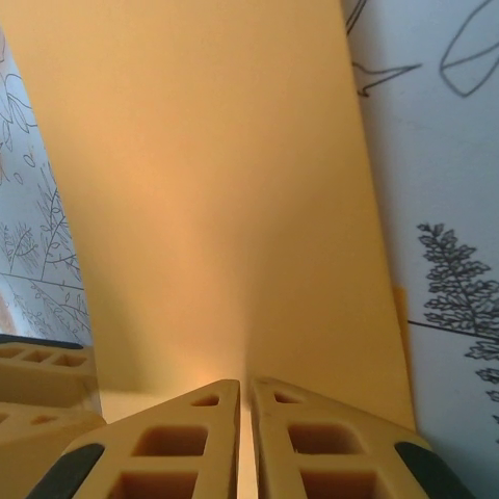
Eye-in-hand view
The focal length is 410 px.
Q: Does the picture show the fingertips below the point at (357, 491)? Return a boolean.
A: false
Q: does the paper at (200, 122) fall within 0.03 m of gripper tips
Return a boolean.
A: false
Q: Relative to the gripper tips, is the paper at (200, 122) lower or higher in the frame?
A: higher
